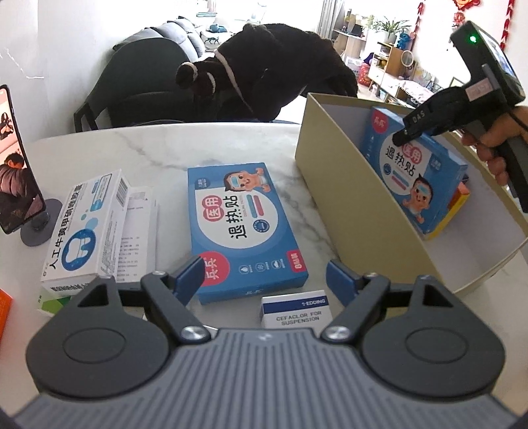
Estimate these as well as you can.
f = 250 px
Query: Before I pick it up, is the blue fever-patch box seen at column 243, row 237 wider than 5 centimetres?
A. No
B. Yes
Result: B
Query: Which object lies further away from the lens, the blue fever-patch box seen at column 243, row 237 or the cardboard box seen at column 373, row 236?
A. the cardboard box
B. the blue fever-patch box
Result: B
